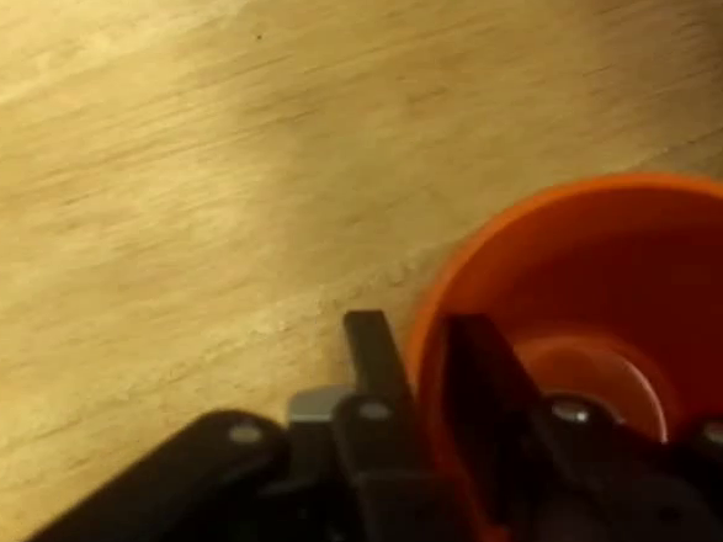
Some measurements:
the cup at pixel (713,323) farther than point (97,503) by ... 95 millimetres
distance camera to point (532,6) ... 242 millimetres
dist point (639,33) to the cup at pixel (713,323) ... 85 millimetres
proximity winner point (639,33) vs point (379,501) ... point (379,501)
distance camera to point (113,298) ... 224 millimetres
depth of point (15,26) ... 232 millimetres
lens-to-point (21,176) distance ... 226 millimetres
